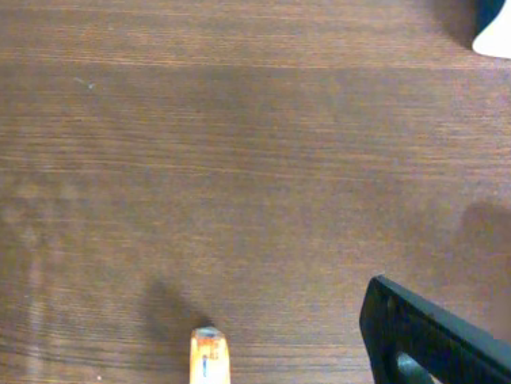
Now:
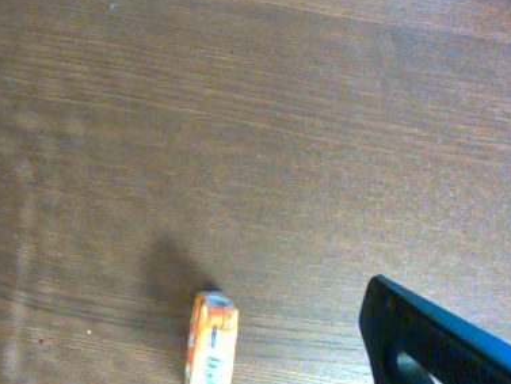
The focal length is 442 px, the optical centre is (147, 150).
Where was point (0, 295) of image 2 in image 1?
[17, 351]
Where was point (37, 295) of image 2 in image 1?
[49, 348]
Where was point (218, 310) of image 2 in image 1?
[206, 340]
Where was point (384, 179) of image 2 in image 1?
[350, 205]
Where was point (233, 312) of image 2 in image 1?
[220, 341]
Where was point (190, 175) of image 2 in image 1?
[174, 223]
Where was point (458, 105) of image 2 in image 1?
[407, 129]
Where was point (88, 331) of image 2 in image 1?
[98, 377]
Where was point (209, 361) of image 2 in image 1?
out of view
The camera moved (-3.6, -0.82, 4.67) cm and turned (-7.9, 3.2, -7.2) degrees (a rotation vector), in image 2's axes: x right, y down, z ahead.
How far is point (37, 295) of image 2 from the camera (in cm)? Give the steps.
Same point in image 1: (49, 348)
Lens distortion: small
Corrected for the turn = (49, 348) rotated by (7.9, -3.2, 7.2) degrees = (9, 267)
Shift in x = 9 - 37 = -28 px
Pixels from centre = 9 - 147 = -138 px
Depth = (focal length * move right - pixels from centre * move ahead) / shift = (442 * (-3.6) - (-138) * 4.67) / (-28) = (-1591.2 - (-644.46)) / (-28) = -946.74 / (-28) = 33.8 cm
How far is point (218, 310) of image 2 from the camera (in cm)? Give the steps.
Same point in image 1: (206, 340)
Lens distortion: small
Corrected for the turn = (206, 340) rotated by (7.9, -3.2, 7.2) degrees = (160, 275)
Shift in x = 160 - 218 = -58 px
Pixels from centre = 160 - 147 = 13 px
Depth = (focal length * move right - pixels from centre * move ahead) / shift = (442 * (-3.6) - 13 * 4.67) / (-58) = (-1591.2 - 60.71) / (-58) = -1651.91 / (-58) = 28.5 cm
